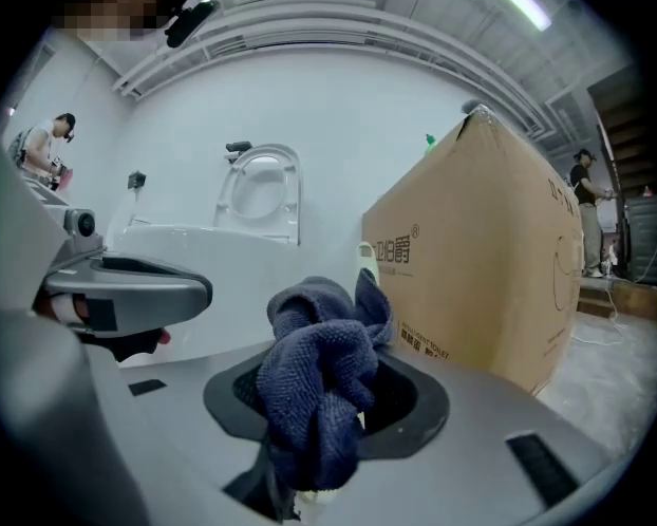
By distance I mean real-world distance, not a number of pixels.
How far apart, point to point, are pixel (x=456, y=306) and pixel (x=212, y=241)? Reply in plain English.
They're about 0.39m apart.
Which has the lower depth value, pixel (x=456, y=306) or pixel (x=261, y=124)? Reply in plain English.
Pixel (x=456, y=306) is in front.
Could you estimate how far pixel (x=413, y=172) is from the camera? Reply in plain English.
It's 0.36m away.
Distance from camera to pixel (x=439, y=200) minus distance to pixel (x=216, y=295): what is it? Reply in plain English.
The gap is 0.08m.
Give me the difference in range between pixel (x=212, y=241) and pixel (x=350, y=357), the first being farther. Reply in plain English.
Roughly 0.11m farther from the camera.
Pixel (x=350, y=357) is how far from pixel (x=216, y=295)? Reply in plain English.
That's roughly 0.20m.
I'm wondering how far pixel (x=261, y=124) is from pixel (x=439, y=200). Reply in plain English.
Close to 1.24m.
